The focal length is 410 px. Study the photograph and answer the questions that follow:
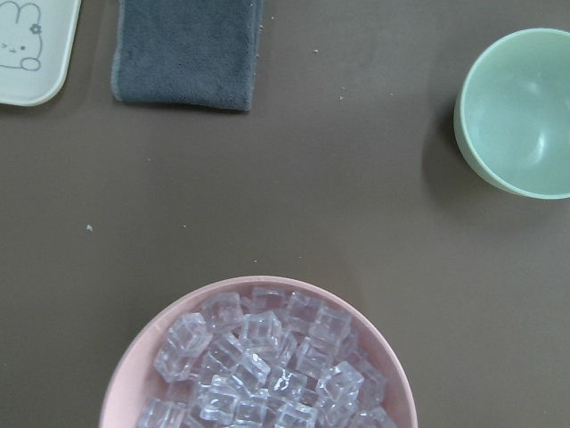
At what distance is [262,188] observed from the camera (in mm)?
369

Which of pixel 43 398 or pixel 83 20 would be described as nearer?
pixel 43 398

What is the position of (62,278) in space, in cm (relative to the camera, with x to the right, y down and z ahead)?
(-19.6, 5.8, 36.2)

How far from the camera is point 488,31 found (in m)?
0.38

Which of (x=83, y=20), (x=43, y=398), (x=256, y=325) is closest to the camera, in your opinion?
(x=256, y=325)

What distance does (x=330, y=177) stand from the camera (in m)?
0.37

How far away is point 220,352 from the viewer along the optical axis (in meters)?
0.30

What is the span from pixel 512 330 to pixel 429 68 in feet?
0.81

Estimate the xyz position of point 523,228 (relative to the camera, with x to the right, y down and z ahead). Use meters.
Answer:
(0.211, 0.014, 0.367)

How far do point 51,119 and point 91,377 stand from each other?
9.11 inches

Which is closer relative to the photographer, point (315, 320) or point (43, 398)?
point (315, 320)

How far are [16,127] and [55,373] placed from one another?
0.724 feet

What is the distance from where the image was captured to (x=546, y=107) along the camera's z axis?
36.0 cm

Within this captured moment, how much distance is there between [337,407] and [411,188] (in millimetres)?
193

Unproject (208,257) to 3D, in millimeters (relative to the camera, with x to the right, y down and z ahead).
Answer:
(-68, 39, 364)

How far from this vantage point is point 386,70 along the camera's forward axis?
0.38 metres

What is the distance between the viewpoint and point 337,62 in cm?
37.9

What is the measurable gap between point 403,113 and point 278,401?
10.40 inches

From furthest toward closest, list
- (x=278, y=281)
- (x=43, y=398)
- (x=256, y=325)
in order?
(x=43, y=398) → (x=256, y=325) → (x=278, y=281)

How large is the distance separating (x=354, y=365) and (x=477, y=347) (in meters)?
0.14

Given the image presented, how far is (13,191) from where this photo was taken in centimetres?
36.8

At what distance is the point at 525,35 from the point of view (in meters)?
0.32

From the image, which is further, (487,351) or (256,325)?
(487,351)
